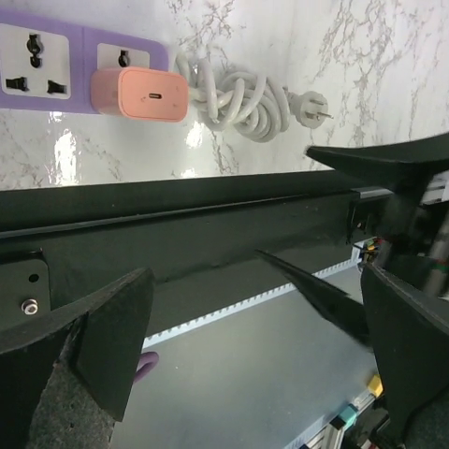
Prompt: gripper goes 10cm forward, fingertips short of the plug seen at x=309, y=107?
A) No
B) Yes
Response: B

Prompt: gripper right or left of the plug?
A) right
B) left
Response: B

